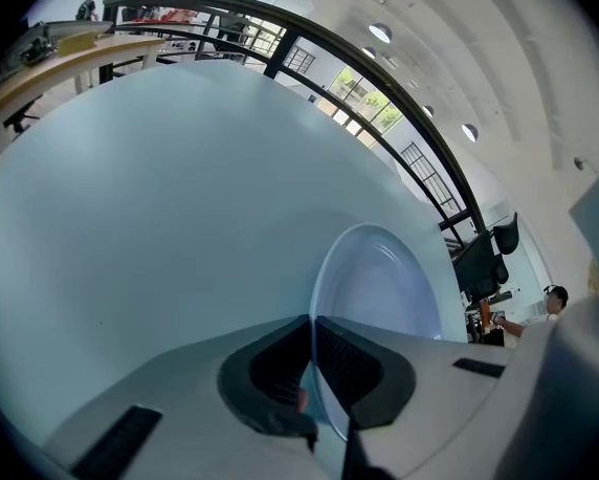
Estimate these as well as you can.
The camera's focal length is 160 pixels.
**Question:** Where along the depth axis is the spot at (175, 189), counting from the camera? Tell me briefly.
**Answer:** Looks like 11.9 cm.

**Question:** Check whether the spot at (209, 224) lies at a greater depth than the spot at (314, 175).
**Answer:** no

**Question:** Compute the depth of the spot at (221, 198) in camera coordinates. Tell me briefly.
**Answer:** 14.0 cm from the camera.

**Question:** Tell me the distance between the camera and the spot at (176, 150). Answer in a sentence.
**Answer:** It's about 13.3 cm away.

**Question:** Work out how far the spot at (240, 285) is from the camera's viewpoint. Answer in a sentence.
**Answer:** I'd estimate 11.7 cm.

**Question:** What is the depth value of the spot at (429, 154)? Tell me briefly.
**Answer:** Estimated at 432.3 cm.

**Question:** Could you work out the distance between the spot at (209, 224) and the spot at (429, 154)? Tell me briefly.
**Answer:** Straight line: 720.4 cm.

